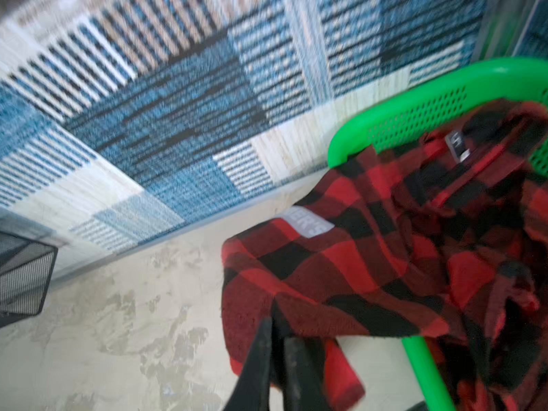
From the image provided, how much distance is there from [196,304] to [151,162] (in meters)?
0.231

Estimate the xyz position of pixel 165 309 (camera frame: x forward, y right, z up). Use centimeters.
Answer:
(40.8, -18.9, -17.0)

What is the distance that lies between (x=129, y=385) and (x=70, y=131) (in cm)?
36.5

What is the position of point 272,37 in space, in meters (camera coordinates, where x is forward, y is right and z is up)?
(0.270, -0.002, 0.185)

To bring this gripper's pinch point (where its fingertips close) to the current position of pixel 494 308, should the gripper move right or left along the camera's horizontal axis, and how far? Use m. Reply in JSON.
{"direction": "right", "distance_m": 0.163}

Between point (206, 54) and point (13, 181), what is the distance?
0.361 m

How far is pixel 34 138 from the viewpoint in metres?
0.318

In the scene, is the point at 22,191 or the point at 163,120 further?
the point at 22,191

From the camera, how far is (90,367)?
1.345ft

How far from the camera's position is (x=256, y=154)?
0.402 meters

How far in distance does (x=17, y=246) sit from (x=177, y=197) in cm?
29.5

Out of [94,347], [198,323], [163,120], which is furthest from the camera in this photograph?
[94,347]

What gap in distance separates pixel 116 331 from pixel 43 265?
20.4 centimetres

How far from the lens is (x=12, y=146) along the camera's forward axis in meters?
0.321

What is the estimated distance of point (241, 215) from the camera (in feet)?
1.455

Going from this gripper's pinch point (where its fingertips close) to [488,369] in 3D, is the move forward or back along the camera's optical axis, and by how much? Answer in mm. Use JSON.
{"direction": "forward", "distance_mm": 71}

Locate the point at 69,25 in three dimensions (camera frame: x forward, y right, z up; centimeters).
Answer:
(23.3, -20.5, 16.9)

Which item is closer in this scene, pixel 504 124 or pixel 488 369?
pixel 488 369

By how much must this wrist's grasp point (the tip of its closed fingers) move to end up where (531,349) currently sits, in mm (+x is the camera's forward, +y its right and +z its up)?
(68, 184, -47)

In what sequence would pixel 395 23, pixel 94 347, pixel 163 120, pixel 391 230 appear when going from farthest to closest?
1. pixel 94 347
2. pixel 163 120
3. pixel 395 23
4. pixel 391 230

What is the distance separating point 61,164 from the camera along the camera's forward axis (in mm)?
356

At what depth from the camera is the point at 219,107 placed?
326mm

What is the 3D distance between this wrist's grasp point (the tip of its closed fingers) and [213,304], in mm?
317

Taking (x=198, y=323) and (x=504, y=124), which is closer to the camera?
(x=504, y=124)

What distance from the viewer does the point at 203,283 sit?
0.405 m

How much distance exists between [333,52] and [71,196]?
0.472 meters

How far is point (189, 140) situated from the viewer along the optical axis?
0.360m
